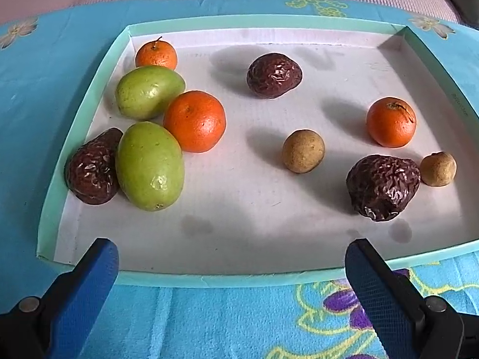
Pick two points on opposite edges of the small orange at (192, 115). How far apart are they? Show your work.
Real size ≈ 3.6 cm
Opposite edges: (177, 96), (216, 143)
Apparent size = √((216 - 177)² + (143 - 96)²) = 61 px
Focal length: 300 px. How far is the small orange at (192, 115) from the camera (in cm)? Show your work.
Depth = focal length × real size / apparent size = 300 × 3.6 / 61 = 17.7 cm
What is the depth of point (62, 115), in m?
0.22
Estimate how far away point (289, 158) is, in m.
0.17
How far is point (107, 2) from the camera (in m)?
0.35
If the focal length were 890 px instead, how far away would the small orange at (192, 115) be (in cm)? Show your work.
Depth = focal length × real size / apparent size = 890 × 3.6 / 61 = 52.5 cm
